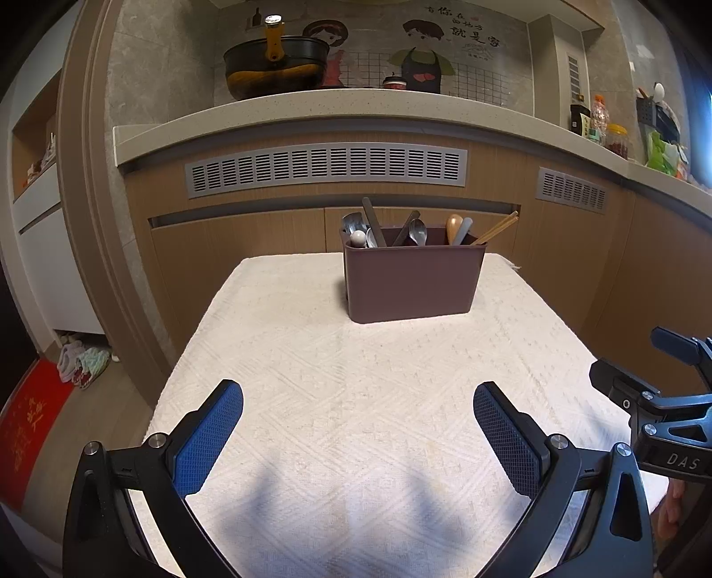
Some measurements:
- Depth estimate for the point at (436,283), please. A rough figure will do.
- 0.34 meters.
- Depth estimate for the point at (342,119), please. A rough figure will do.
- 0.43 meters.
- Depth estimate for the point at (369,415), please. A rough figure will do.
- 0.24 meters.
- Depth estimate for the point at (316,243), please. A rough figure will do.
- 0.57 meters.
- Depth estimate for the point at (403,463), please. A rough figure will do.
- 0.19 meters.
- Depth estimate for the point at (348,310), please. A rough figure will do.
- 0.39 meters.
